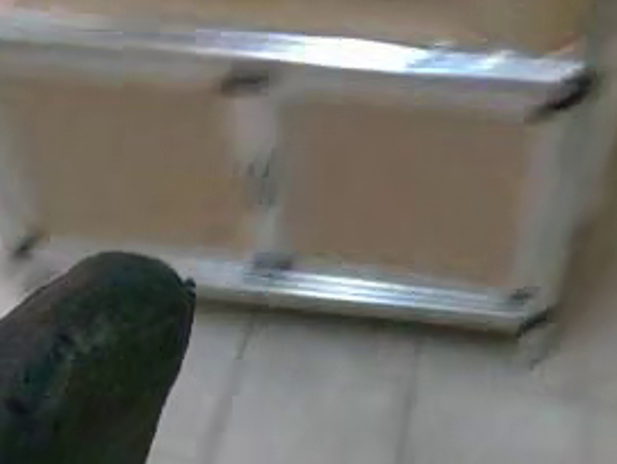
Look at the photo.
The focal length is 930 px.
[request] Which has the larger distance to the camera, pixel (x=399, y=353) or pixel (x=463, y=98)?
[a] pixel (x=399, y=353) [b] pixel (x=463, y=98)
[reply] [a] pixel (x=399, y=353)
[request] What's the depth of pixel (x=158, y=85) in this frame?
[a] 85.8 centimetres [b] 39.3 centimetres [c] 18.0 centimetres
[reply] [a] 85.8 centimetres
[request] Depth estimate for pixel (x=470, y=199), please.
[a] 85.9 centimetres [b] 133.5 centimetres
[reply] [a] 85.9 centimetres
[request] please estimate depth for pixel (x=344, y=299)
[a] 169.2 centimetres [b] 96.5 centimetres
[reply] [b] 96.5 centimetres
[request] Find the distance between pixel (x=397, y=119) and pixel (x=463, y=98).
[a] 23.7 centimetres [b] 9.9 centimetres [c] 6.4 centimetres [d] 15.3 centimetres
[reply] [c] 6.4 centimetres
